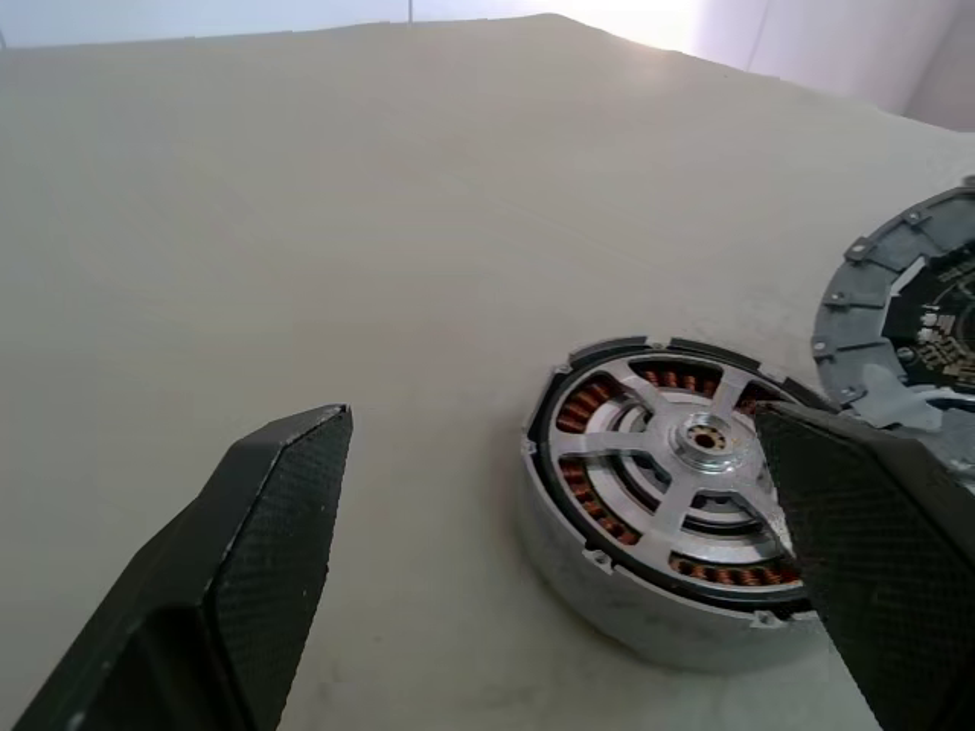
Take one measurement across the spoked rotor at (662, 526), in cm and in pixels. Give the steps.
Physical span ~ 9.7 cm
Opposite edges: (643, 339), (677, 665)
Apparent span = sqrt((677 - 643)**2 + (665 - 339)**2) = 328 px
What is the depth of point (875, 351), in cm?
16.2
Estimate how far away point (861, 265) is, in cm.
16.6
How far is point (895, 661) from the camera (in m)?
0.067
